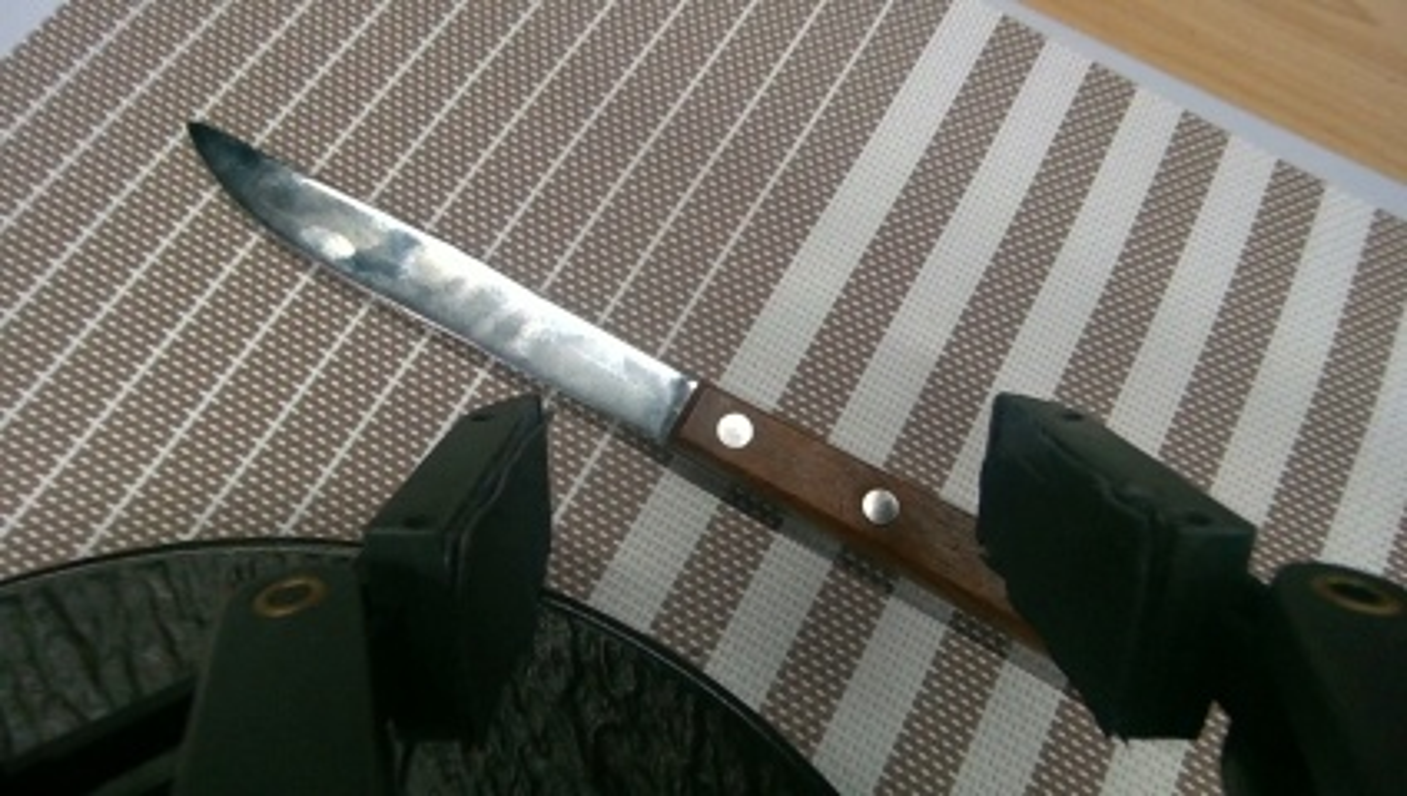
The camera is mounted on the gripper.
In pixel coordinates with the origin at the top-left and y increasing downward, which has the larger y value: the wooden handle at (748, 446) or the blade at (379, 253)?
the wooden handle
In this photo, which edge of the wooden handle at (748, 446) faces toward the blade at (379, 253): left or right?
left
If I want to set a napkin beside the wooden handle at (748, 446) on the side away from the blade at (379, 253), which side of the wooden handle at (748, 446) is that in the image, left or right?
right
